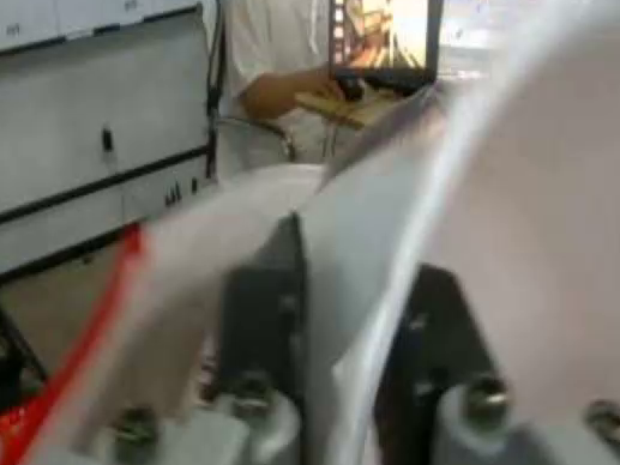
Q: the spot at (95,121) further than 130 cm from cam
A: Yes
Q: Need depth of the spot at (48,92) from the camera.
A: 255 cm
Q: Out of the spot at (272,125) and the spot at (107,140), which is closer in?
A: The spot at (272,125)
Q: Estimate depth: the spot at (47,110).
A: 257 cm
